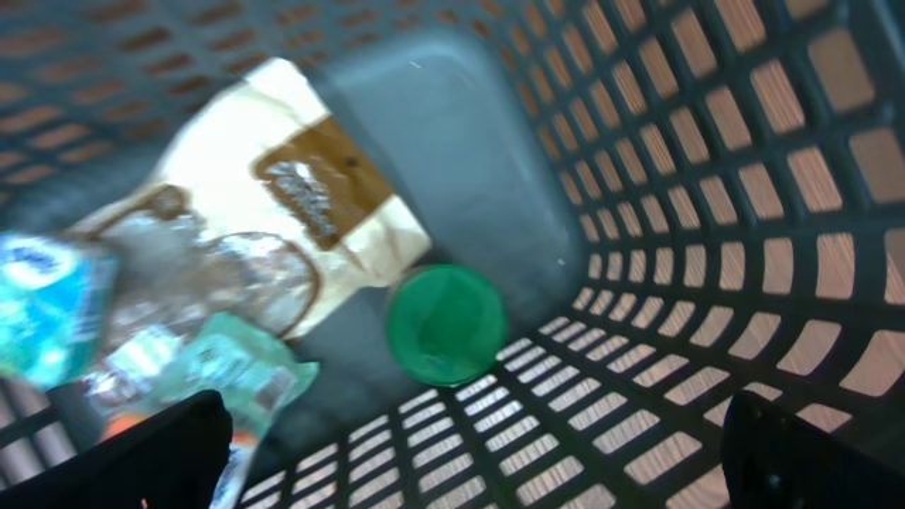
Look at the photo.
> How far away along the pointing direction is the green lid from the gripper fingertips? Measure in cm.
13.6
> Side of the teal packet at 58,273 with respect to the end effector: left or right?
left
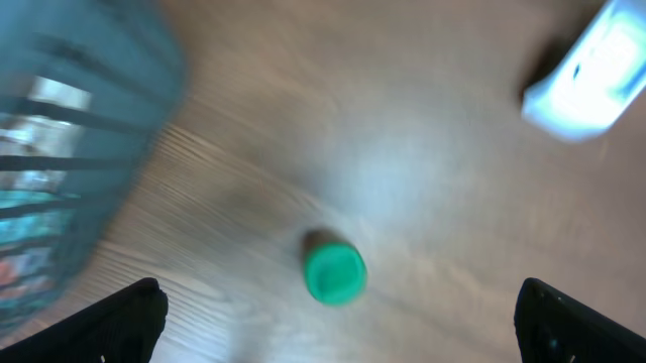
> How far away along the pointing direction is the green lid from the gripper fingertips? Measure in cm.
20.1
> Side of the green lid with respect to the end effector: left or right?
right
